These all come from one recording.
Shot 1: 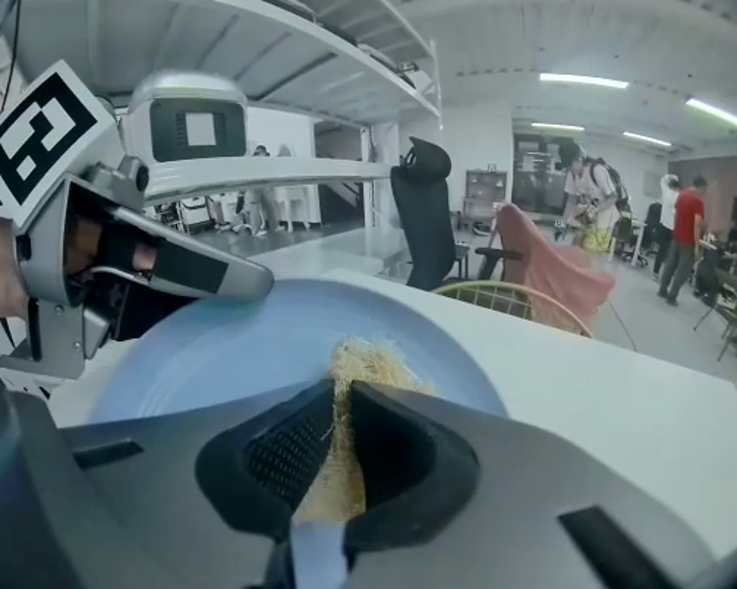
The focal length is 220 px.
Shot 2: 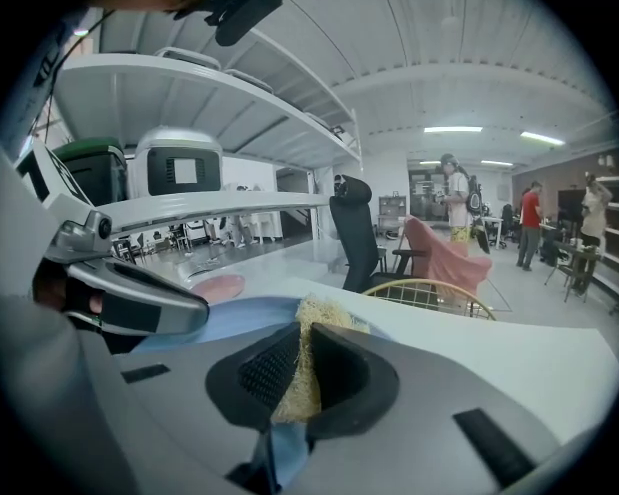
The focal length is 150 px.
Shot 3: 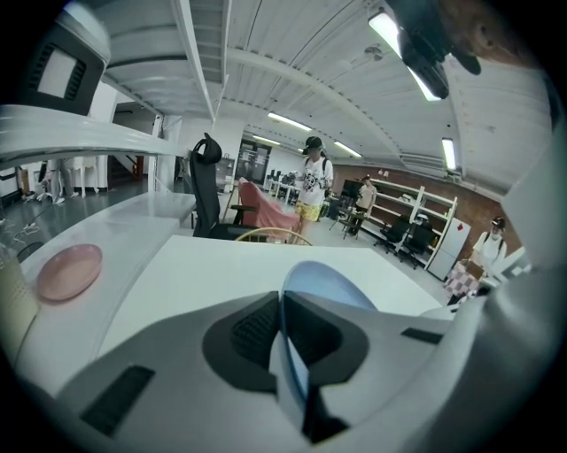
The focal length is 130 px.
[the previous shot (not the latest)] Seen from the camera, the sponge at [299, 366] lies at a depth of 9.9 cm.
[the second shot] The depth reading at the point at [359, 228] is 89.2 cm.
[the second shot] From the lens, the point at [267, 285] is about 66.1 cm away.
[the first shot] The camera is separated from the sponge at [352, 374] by 12.2 cm.
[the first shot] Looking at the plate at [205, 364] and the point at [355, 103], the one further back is the point at [355, 103].
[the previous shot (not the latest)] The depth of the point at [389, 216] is 424.1 cm.
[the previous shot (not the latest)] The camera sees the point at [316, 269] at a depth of 82.5 cm.
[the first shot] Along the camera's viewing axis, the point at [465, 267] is 185.1 cm out.
